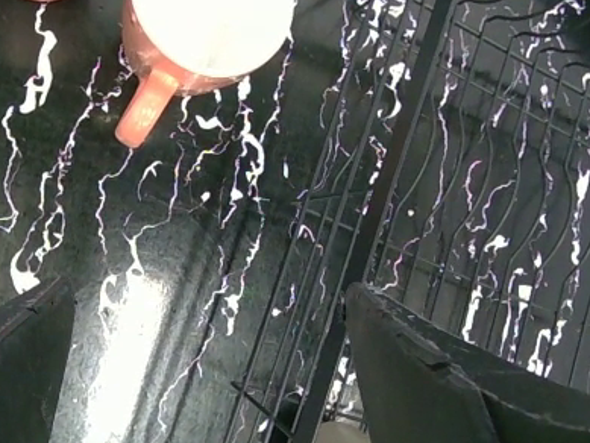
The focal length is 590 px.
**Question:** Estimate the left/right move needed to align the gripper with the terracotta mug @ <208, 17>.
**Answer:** 0.004m to the left

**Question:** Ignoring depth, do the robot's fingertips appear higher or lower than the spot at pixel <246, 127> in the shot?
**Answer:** lower

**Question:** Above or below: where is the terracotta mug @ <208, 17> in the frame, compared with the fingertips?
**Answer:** above

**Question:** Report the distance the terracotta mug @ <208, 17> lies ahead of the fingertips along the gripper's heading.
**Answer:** 0.173m

